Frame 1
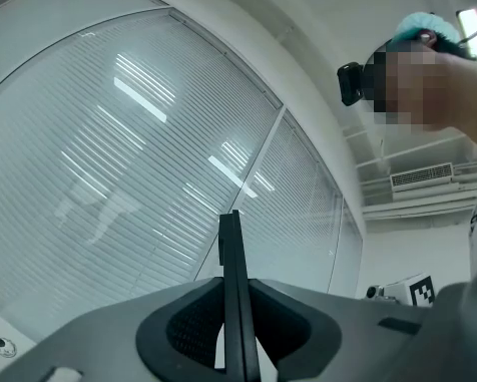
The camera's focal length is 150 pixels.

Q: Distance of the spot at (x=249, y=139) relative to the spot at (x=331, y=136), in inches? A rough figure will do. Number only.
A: 55
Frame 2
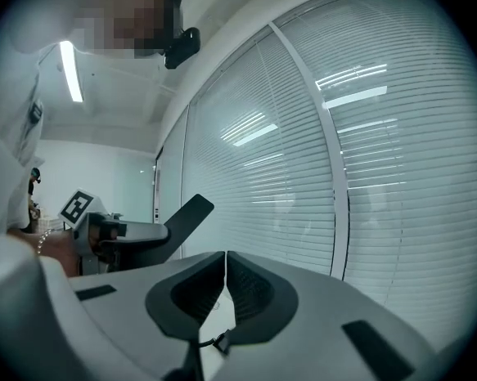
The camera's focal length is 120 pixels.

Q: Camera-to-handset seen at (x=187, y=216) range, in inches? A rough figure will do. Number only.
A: 8
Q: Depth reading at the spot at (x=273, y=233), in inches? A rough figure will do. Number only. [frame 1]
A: 29
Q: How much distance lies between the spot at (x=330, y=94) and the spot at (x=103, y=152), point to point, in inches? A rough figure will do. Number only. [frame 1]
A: 102
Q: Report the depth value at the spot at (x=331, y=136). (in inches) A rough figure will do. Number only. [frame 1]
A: 64
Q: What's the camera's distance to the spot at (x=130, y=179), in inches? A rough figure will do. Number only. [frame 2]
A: 89
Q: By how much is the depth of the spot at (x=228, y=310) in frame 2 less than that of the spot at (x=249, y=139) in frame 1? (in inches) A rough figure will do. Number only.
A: 11
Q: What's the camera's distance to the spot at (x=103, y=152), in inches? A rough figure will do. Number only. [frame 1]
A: 15
